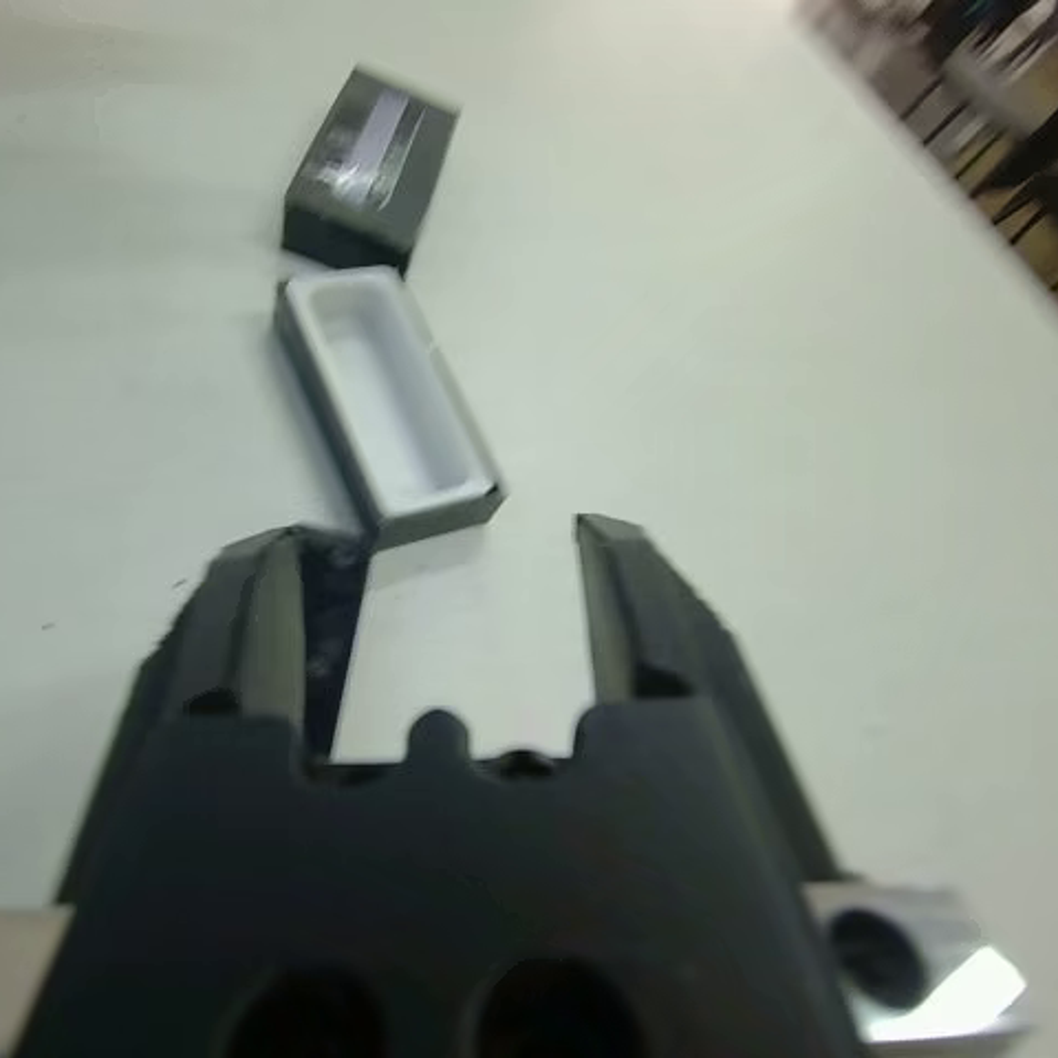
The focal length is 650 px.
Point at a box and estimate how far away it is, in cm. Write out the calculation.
Location: (386, 413)
Edge pixels: (329, 272), (445, 532)
Size in pixels = √((445 − 329)² + (532 − 272)²) = 285 px
Real size ≈ 10.7 cm
Distance from the camera = focal length × real size / size in pixels = 650 × 10.7 / 285 = 24.4 cm
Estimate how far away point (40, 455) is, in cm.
20.4
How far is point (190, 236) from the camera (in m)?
0.260
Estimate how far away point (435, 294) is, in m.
0.292
